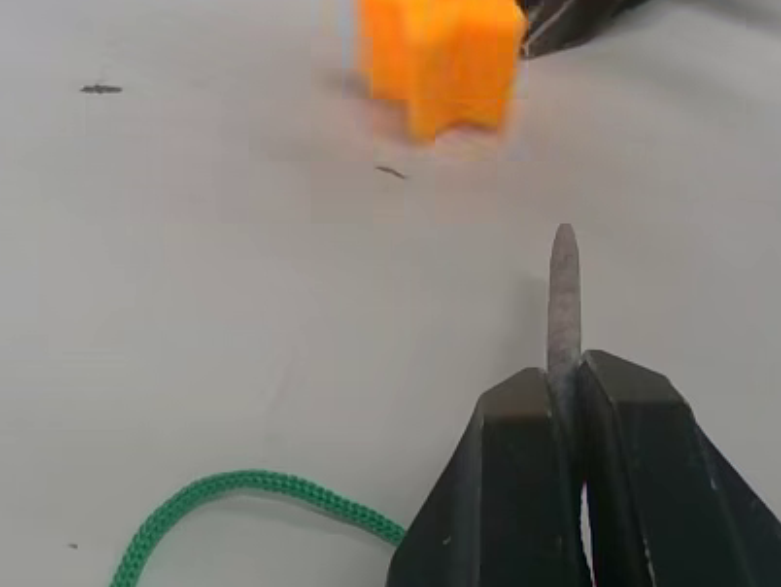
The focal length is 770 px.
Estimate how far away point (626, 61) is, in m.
0.19
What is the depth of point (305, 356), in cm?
13.1
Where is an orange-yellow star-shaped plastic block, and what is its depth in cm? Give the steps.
Pixel: (443, 20)
Endpoints: (360, 32), (521, 32)
Size in the image = 521 − 360 = 161 px
True size ≈ 3.3 cm
Distance from the camera = focal length × true size / size in the image = 770 × 3.3 / 161 = 15.8 cm
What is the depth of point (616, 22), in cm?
20.0
